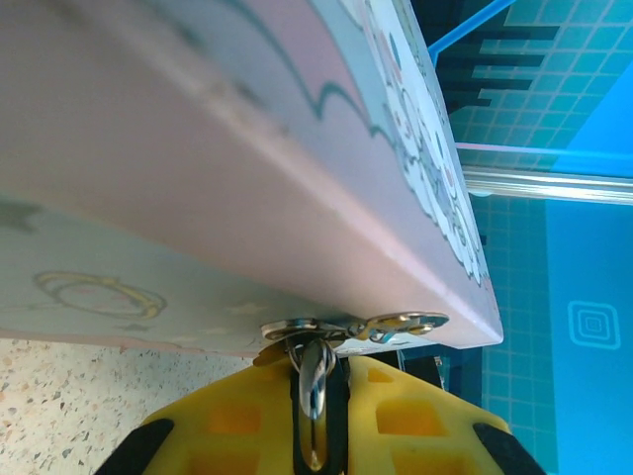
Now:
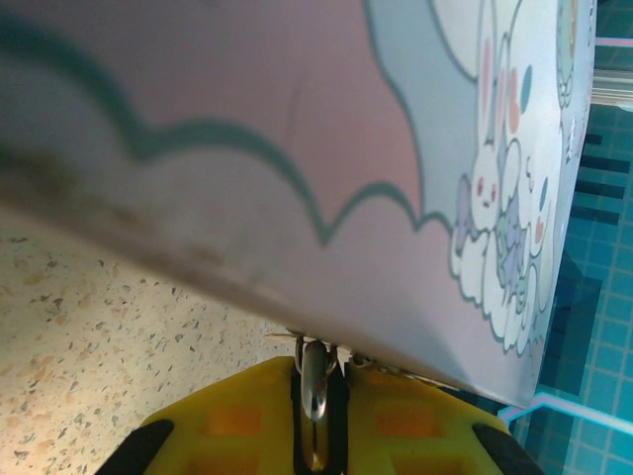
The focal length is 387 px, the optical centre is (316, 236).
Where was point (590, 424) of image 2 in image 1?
hidden
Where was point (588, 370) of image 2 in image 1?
[485, 399]
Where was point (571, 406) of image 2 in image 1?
hidden
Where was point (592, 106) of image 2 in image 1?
hidden
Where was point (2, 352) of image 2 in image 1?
out of view
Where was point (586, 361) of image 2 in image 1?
[482, 391]
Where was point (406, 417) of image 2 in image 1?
on the gripper
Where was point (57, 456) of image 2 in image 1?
out of view
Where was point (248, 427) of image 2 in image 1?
on the gripper
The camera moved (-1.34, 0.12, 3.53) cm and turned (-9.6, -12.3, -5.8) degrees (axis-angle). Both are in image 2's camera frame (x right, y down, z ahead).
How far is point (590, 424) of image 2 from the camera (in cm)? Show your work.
Same point in image 1: hidden, so can't triangulate
Depth by eye ≈ 54.3 cm
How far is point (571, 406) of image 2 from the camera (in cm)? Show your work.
Same point in image 1: hidden, so can't triangulate
Depth by eye ≈ 55.5 cm
